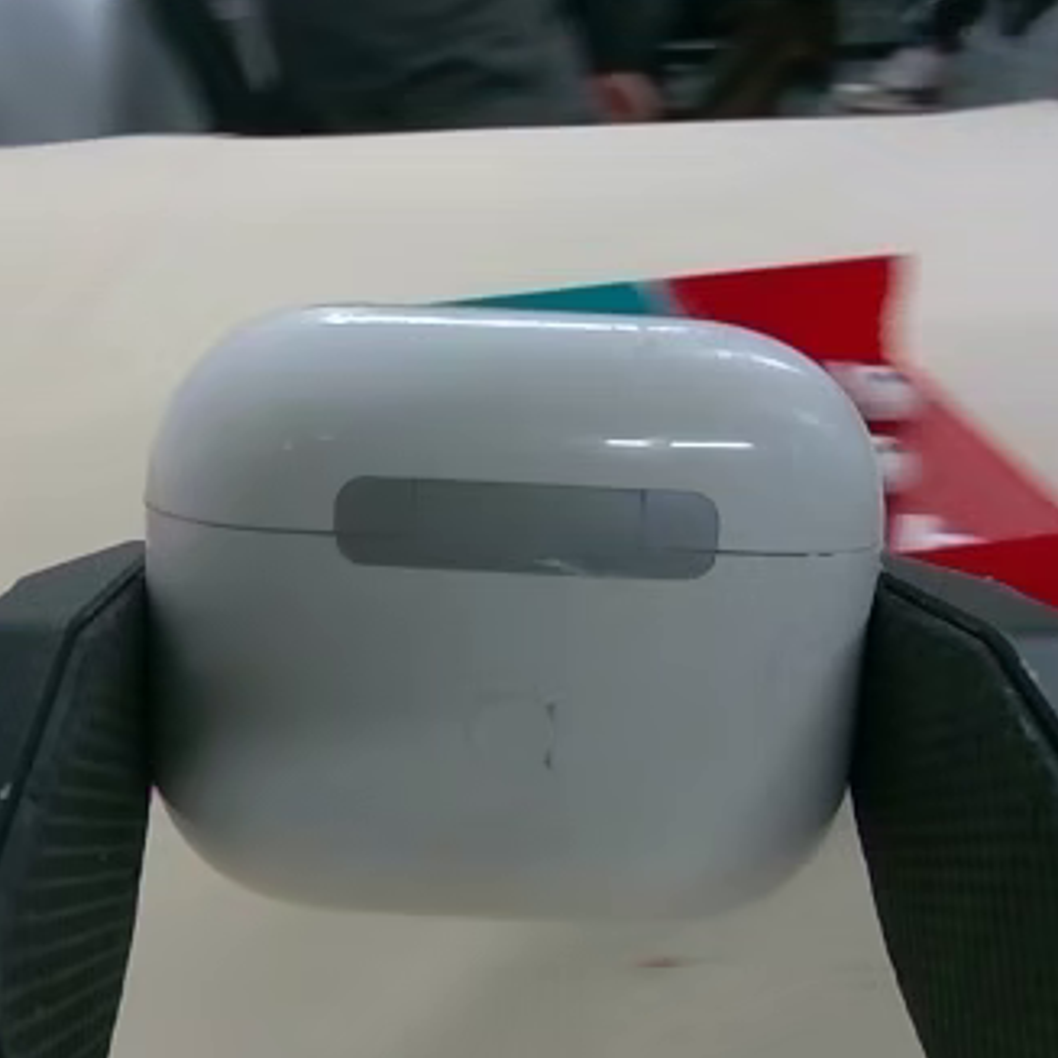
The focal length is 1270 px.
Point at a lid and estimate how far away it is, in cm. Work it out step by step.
Pixel: (739, 451)
Endpoints: (168, 408), (872, 450)
Size in the image = √((872 - 168)² + (450 - 408)²) = 705 px
Real size ≈ 4.8 cm
Distance from the camera = focal length · real size / size in the image = 1270 · 4.8 / 705 = 8.6 cm
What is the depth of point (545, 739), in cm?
8.7
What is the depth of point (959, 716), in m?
0.079
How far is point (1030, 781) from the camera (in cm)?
6.8
